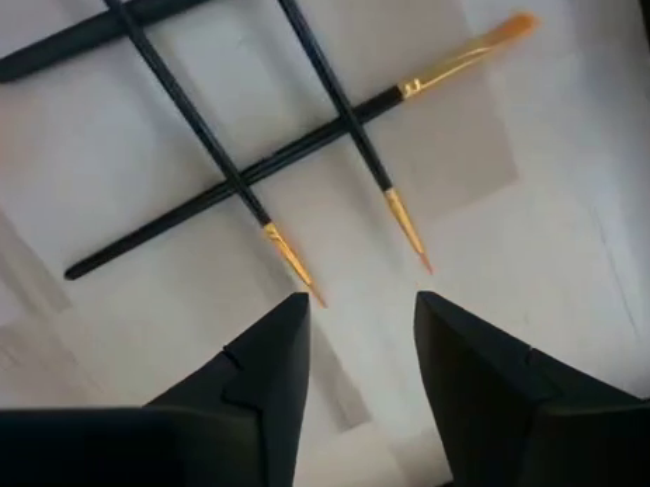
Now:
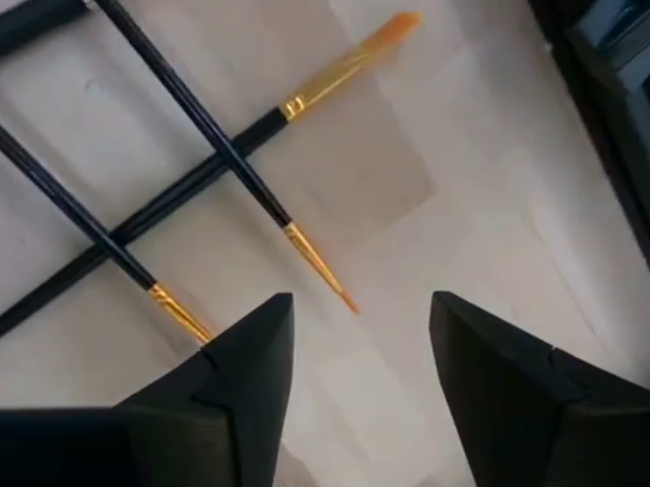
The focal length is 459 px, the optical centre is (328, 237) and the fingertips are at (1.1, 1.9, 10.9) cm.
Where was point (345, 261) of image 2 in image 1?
[429, 229]
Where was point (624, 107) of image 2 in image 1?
out of view
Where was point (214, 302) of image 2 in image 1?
[313, 247]
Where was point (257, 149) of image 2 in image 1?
[373, 119]
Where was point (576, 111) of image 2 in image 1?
out of view
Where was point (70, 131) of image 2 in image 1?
[219, 80]
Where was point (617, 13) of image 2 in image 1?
out of view
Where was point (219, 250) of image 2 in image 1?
[325, 202]
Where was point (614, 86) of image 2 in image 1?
out of view
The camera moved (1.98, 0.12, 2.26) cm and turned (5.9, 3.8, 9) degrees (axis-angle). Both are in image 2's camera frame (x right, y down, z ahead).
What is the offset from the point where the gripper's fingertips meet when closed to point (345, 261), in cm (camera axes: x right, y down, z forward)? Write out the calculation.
Same point in image 1: (429, 229)
Lens distortion: small
Without the rotation = (429, 229) rotated by (-5.9, -3.8, -9) degrees = (399, 263)
Parallax in x = 399 - 345 = 54 px
Pixels from centre = 399 - 328 = 71 px
Depth = (focal length * move right - pixels from centre * move ahead) / parallax = (459 * 1.98 - 71 * 2.26) / 54 = (908.82 - 160.46) / 54 = 748.36 / 54 = 13.9 cm
Right of the camera = (x - centre x) * depth / focal length = (345 - 328) * 13.9 / 459 = 0.5 cm
Down from the camera = (y - centre y) * depth / focal length = (261 - 237) * 13.9 / 459 = 0.7 cm
Offset = (right, down, depth) - fingertips = (0.5, 0.7, 13.9) - (1.1, 1.9, 10.9) = (-0.6, -1.2, 3.0) cm
Is that point where the fingertips would close? no
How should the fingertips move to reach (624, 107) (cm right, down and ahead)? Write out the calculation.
Same point in image 1: out of view, so can't triangulate
Depth ≈ 12.7 cm
Right of the camera ≈ 8.3 cm
Down from the camera ≈ -3.7 cm
Offset = (right, down, depth) - fingertips = (8.3, -3.7, 12.7) - (1.1, 1.9, 10.9) = (7.2, -5.6, 1.8) cm
Is that point where the fingertips would close? no
